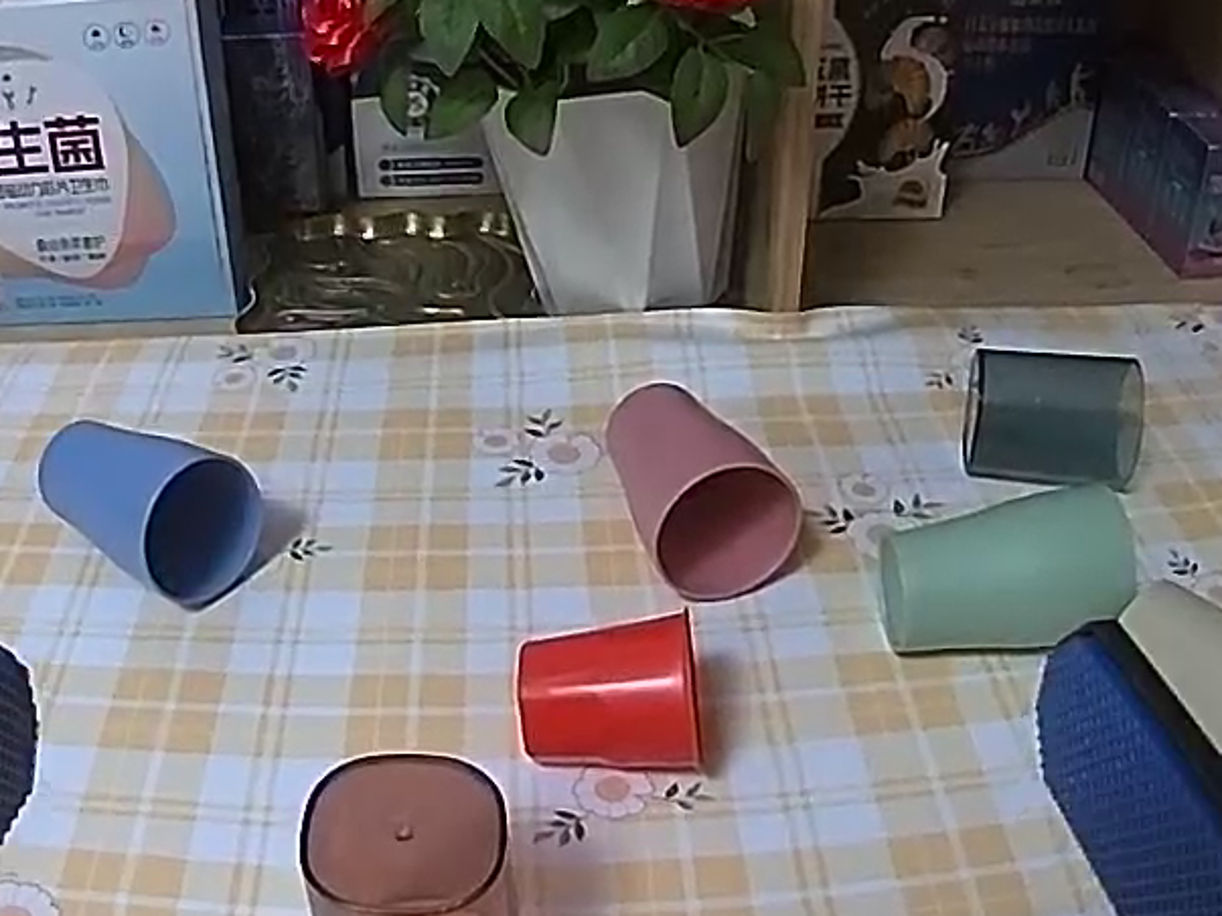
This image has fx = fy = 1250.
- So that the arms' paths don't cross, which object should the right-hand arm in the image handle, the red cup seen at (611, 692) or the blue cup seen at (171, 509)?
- the red cup
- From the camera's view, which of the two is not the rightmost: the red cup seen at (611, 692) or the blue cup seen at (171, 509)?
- the blue cup
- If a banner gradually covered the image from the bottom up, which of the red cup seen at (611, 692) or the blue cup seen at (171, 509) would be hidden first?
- the red cup
